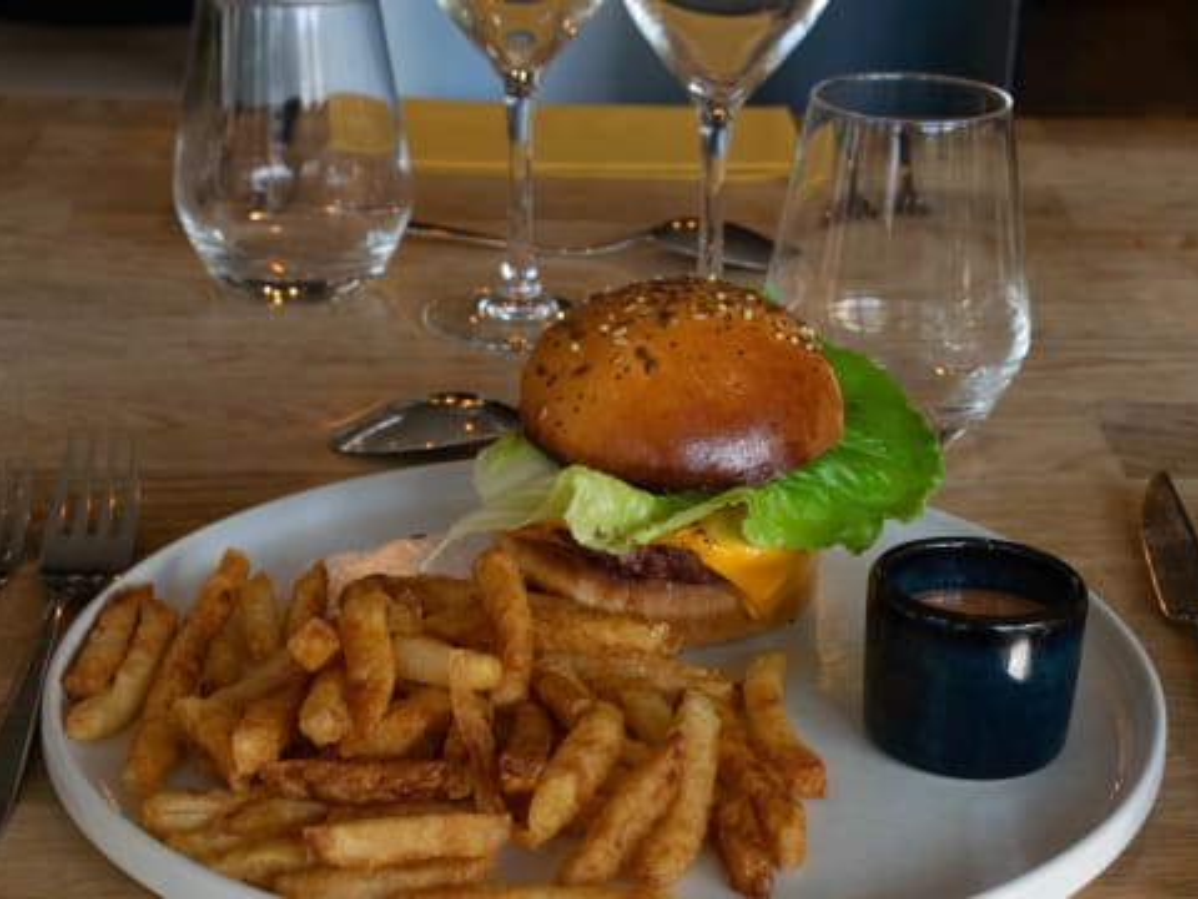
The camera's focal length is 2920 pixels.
| the bottom bun at pixel column 652, row 595 camera depth | 92.6 cm |
| nearer item, the spot at column 180, row 305 vs the yellow napkin | the spot at column 180, row 305 |
| true distance the blue ceramic dipping bowl at pixel column 972, row 655 to the drinking glass at pixel column 912, row 235 | 20.9 cm |
